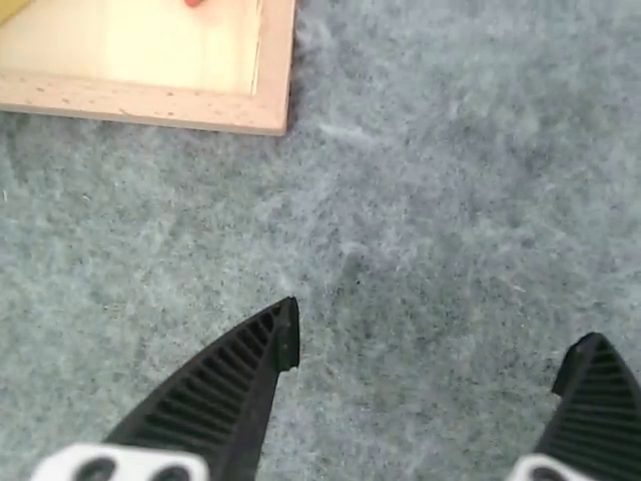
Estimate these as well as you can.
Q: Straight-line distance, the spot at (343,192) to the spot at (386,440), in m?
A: 0.085
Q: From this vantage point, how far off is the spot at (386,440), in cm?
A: 15.4
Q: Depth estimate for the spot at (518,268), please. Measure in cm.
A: 15.8
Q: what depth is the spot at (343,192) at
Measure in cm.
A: 15.4
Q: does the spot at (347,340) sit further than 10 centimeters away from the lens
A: Yes.
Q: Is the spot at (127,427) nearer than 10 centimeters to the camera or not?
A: Yes.
